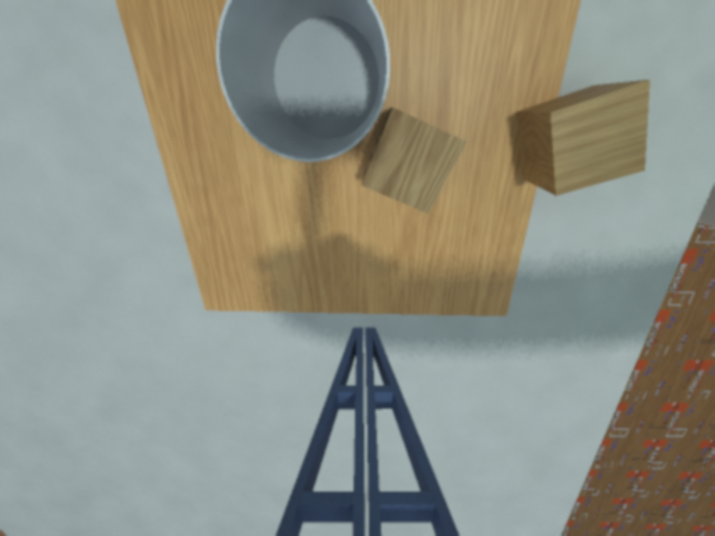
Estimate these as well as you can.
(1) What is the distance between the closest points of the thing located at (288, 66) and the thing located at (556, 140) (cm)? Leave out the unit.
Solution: 9.0
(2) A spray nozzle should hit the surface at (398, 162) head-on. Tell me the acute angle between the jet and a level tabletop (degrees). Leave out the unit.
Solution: 90
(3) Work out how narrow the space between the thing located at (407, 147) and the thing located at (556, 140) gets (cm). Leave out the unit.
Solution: 4.4
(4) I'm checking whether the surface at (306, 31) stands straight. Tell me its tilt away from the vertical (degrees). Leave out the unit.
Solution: 89
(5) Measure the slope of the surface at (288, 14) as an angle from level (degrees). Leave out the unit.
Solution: 85
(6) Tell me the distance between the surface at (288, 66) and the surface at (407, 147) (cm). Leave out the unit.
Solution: 9.7
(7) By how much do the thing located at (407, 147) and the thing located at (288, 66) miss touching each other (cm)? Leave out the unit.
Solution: 0.6
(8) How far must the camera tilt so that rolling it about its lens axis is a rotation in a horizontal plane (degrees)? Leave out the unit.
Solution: 27
